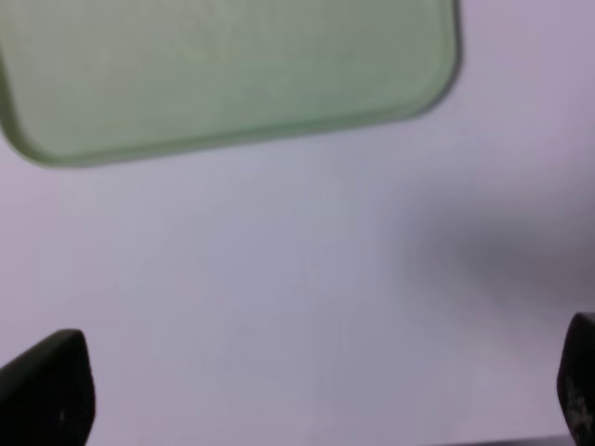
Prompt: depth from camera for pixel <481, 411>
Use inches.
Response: 14.1 in

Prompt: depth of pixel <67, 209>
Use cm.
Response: 36.2 cm

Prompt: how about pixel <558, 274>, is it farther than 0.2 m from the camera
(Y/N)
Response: Y

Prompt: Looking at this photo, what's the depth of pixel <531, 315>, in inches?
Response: 13.3 in

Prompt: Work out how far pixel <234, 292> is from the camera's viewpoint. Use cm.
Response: 35.9 cm

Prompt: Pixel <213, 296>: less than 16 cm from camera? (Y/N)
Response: N

